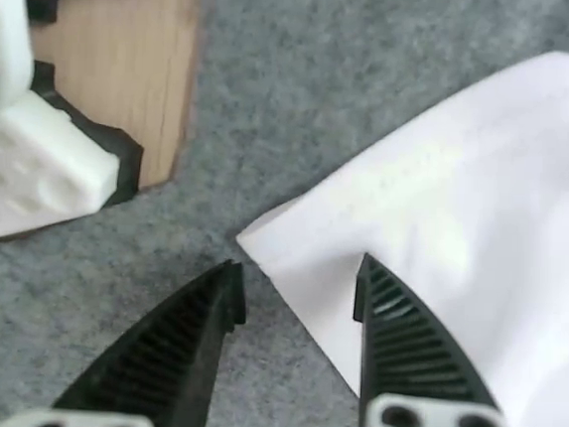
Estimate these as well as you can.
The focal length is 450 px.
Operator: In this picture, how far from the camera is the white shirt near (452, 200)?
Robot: 12.6 cm
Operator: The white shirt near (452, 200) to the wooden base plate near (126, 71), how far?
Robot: 9.2 cm
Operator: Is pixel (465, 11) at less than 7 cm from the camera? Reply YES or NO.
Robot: NO
